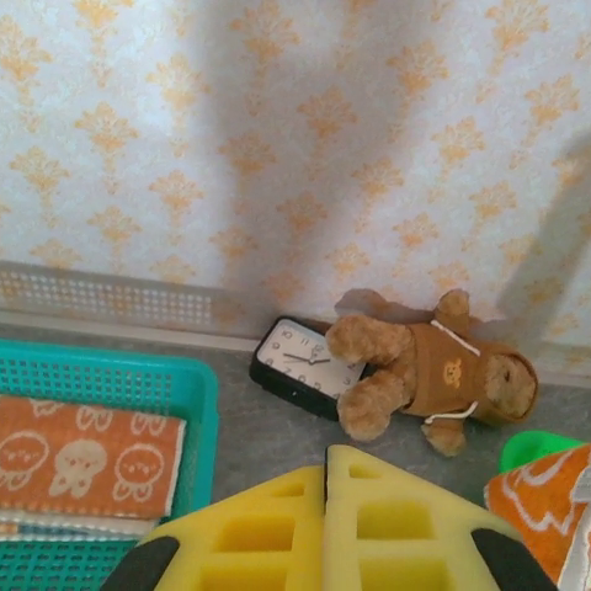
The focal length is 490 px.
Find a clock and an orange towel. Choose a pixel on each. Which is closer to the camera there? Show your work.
Clock: at (294, 366), depth ~ 64.8 cm
Orange towel: at (8, 452), depth ~ 48.8 cm
Depths: 48.8 < 64.8
Answer: orange towel
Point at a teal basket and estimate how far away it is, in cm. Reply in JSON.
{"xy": [169, 387], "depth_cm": 53.5}
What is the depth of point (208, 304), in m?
0.67
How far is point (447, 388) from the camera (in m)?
0.64
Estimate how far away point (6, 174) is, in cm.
51.5
